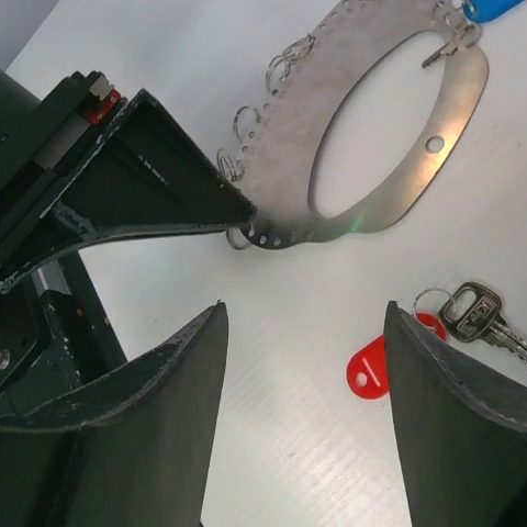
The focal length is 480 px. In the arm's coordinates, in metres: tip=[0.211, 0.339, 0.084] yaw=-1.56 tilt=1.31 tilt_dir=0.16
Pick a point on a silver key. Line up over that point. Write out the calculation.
Silver key: pixel (481, 324)
Going straight down, the gripper lands at: (388, 355)
Gap right in the picture ~ 0.041 m
Gap up in the picture ~ 0.008 m
Picture right, in the arm's axes = (cos(yaw), sin(yaw)) = (cos(-1.56), sin(-1.56)) = (0.011, -1.000)
Picture up, in the arm's axes = (-sin(yaw), cos(yaw)) = (1.000, 0.011)
Move = gap right * picture right + gap up * picture up = 0.041 * (0.011, -1.000) + 0.008 * (1.000, 0.011) = (0.008, -0.041) m
Target = tip + move = (0.211, 0.339) + (0.008, -0.041) = (0.219, 0.298) m
Length of the move = sqrt(0.008**2 + (-0.041)**2) = 0.042 m
Lined up before moving (within 0.02 m)? 0.042 >= 0.02, so no
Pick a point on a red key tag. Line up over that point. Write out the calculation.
Red key tag: pixel (368, 381)
Going straight down, the gripper lands at: (388, 355)
Gap right in the picture ~ -0.009 m
Gap up in the picture ~ -0.011 m
Picture right, in the arm's axes = (cos(yaw), sin(yaw)) = (cos(-1.56), sin(-1.56)) = (0.011, -1.000)
Picture up, in the arm's axes = (-sin(yaw), cos(yaw)) = (1.000, 0.011)
Move = gap right * picture right + gap up * picture up = -0.009 * (0.011, -1.000) + (-0.011) * (1.000, 0.011) = (-0.011, 0.009) m
Target = tip + move = (0.211, 0.339) + (-0.011, 0.009) = (0.200, 0.348) m
Length of the move = sqrt((-0.011)**2 + 0.009**2) = 0.014 m
Lined up before moving (within 0.02 m)? 0.014 < 0.02, so yes
